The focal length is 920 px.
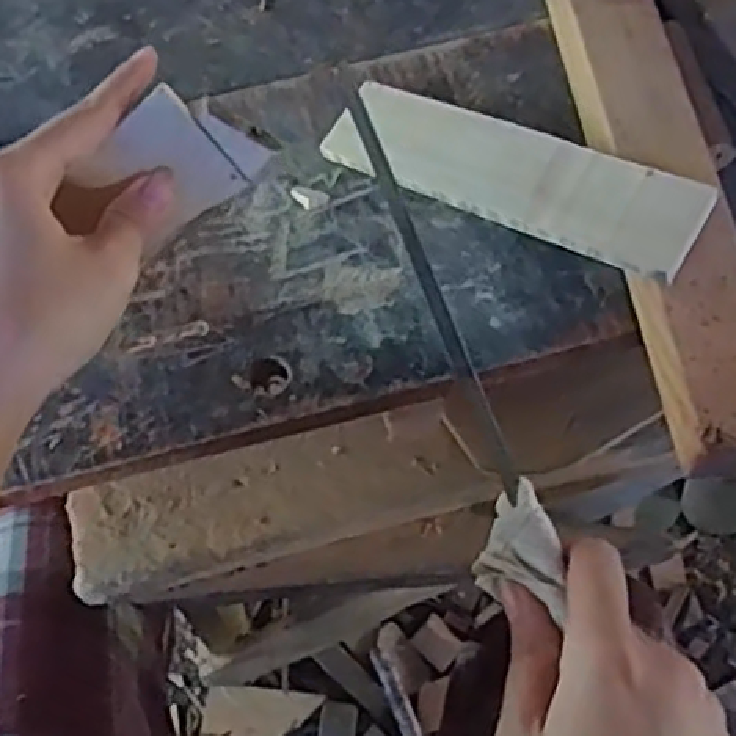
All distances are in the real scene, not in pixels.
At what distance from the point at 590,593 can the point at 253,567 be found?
267 mm

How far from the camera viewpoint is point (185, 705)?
1049mm

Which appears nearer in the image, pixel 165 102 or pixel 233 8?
pixel 165 102

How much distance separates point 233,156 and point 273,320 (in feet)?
0.374

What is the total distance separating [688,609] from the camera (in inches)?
42.21

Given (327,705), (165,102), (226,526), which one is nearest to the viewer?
(165,102)

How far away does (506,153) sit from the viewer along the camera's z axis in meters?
0.453

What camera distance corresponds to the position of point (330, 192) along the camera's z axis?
482 mm

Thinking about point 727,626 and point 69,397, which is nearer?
point 69,397

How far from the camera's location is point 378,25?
534 mm

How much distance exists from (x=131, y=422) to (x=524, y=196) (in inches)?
8.52

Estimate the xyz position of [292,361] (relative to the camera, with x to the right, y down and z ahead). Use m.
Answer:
(-0.037, -0.003, 0.444)

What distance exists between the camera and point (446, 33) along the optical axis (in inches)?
20.62

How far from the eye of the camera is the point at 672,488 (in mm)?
1162

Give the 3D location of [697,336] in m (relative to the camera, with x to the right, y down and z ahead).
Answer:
(0.141, -0.014, 0.398)

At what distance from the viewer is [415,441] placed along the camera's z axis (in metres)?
0.524

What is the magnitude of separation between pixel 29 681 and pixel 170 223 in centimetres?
28.7

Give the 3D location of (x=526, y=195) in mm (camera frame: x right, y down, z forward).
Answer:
(76, -83, 441)

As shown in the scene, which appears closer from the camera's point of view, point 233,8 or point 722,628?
point 233,8

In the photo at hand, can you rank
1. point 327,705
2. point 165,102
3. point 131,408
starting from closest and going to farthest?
point 165,102 → point 131,408 → point 327,705

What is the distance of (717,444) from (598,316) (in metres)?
0.093

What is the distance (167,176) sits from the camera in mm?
353

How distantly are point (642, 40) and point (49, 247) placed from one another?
0.323 metres
